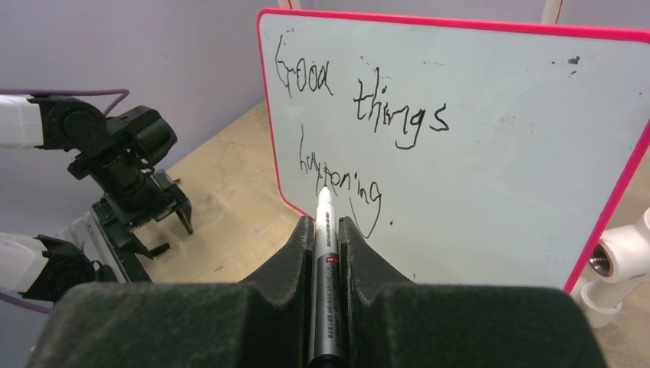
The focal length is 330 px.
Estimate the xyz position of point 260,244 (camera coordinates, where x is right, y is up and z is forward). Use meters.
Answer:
(-0.116, -0.091, 0.546)

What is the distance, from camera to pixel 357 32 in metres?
0.323

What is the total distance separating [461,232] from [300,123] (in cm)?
24.8

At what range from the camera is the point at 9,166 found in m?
0.595

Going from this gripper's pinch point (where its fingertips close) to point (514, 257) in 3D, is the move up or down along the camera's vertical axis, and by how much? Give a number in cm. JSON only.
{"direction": "down", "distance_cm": 3.5}

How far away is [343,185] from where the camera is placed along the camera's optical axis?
1.437 ft

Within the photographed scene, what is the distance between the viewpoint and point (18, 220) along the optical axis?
2.098ft

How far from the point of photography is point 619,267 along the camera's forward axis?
0.773 ft

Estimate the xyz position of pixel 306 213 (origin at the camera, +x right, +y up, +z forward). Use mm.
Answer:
(-40, -40, 536)

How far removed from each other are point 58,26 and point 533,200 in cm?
75.4

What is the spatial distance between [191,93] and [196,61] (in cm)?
7.2

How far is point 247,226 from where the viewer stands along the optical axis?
1.905 ft

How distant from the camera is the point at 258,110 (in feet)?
2.746

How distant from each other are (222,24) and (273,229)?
49.8cm

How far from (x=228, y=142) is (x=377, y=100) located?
0.519 m

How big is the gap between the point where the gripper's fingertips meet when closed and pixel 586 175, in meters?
0.202

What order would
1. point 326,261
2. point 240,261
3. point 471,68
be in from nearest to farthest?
1. point 326,261
2. point 471,68
3. point 240,261

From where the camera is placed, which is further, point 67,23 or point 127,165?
point 67,23

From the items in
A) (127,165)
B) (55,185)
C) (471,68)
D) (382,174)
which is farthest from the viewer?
(55,185)

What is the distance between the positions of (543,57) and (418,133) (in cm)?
11.9

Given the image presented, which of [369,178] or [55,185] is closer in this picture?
[369,178]

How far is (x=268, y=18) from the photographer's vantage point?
1.351 ft

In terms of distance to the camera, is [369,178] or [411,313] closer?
[411,313]

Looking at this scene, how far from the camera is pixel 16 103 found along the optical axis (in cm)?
34.8

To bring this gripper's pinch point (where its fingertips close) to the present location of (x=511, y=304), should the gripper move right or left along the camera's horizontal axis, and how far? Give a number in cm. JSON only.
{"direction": "right", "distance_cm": 2.0}

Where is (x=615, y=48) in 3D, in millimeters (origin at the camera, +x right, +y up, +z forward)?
(168, 82, 194)

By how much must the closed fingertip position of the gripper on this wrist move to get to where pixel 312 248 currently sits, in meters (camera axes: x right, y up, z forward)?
(-0.005, 0.005, -0.030)
